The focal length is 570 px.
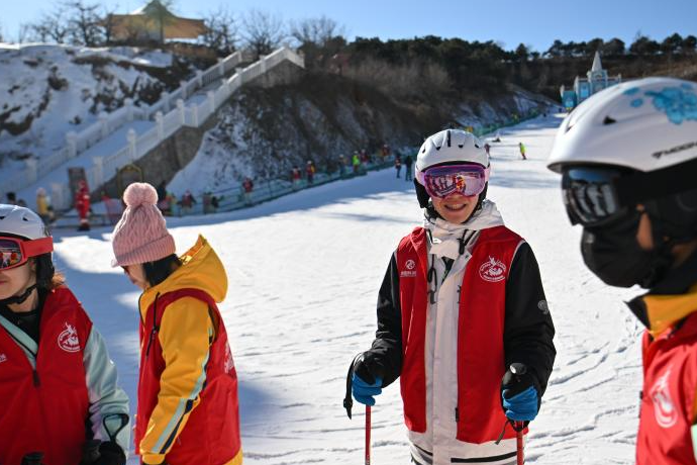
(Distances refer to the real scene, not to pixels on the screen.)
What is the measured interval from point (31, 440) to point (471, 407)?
74.3 inches

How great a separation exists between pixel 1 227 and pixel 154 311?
2.46 ft

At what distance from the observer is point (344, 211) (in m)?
19.7

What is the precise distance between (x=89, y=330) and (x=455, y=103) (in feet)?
217

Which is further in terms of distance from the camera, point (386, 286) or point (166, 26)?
point (166, 26)

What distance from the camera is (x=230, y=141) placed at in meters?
32.0

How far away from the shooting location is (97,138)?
28.1 meters

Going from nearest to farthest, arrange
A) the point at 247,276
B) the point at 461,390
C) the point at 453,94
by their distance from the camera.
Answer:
the point at 461,390, the point at 247,276, the point at 453,94

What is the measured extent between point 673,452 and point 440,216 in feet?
5.93

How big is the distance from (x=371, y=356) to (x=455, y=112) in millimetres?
62976

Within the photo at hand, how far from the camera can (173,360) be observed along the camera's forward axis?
264 cm

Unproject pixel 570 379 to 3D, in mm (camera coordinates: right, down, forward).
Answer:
(2444, 1618, 6108)

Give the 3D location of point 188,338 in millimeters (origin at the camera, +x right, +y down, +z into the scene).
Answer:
(-720, 478, 2646)

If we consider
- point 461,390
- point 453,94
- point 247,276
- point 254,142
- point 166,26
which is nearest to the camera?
point 461,390

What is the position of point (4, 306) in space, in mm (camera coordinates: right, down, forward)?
(-1496, 324, 2612)

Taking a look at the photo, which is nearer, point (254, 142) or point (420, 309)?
point (420, 309)

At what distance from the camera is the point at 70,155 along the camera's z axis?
85.9ft

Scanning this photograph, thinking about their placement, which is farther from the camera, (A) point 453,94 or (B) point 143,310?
(A) point 453,94

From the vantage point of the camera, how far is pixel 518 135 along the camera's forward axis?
43.9 metres

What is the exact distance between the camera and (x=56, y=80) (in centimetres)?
3096

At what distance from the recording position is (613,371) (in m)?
6.27

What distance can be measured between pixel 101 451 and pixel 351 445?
2819 millimetres

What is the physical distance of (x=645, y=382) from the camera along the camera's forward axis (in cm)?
137
